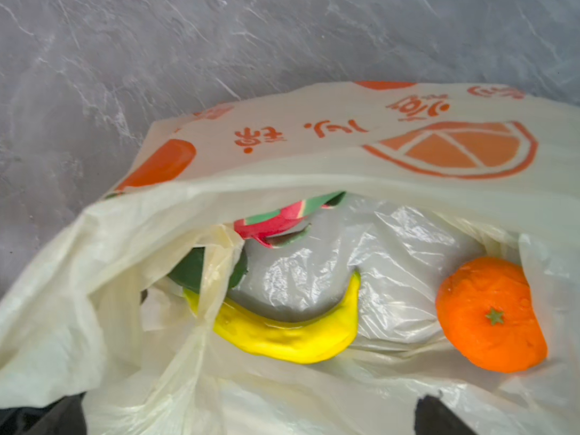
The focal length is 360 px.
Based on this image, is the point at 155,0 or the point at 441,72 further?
the point at 155,0

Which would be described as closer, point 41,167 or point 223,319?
point 223,319

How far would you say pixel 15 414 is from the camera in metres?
0.11

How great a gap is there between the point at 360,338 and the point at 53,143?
372 millimetres

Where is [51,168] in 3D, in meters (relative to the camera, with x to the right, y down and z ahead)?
(-0.268, -0.051, 0.374)

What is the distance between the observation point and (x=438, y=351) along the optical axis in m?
0.31

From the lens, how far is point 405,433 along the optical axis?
1.002 ft

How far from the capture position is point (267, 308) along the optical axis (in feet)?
1.10

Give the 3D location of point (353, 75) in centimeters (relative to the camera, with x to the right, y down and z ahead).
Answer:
(5.3, -11.5, 31.6)

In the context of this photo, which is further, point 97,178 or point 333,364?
point 97,178

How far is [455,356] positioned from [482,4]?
0.860 feet

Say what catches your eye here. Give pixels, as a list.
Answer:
- open plastic bag (303, 166)

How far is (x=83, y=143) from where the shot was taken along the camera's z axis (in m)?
0.37

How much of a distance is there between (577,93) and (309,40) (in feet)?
0.68

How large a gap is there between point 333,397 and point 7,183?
0.41 m

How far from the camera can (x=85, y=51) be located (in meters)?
0.36

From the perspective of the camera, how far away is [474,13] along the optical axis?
29.9 centimetres

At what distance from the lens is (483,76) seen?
30.0 cm
